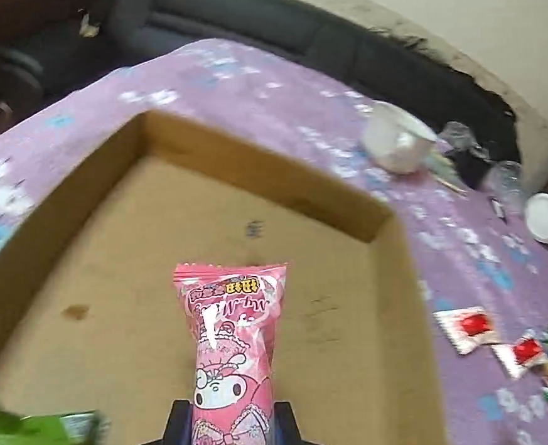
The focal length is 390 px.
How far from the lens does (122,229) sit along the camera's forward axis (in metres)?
0.210

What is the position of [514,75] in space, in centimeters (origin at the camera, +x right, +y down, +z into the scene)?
(113.0, -76.0, 149.0)

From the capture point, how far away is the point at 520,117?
1.585 meters

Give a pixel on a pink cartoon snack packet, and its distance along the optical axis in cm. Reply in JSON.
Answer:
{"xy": [233, 364], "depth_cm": 10.0}

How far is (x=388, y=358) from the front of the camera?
0.209 metres

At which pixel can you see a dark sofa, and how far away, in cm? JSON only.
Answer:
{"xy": [299, 44], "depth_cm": 137.1}

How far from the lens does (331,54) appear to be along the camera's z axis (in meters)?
1.373

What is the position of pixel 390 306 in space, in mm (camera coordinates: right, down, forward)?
(75, 51, 237)

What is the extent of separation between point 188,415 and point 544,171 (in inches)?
86.98

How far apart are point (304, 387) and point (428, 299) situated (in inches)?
6.11

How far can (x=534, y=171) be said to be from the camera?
1.714 m

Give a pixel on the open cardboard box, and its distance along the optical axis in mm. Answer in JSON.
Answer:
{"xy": [136, 239], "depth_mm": 209}

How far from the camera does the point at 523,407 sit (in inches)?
9.47

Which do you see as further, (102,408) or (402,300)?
(402,300)

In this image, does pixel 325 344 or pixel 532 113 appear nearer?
pixel 325 344

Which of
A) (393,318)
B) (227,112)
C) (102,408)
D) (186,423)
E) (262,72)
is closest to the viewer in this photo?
(186,423)

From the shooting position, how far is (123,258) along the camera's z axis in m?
0.194

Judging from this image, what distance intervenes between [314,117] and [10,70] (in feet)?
3.304

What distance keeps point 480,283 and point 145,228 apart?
312 millimetres

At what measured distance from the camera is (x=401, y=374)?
0.630ft
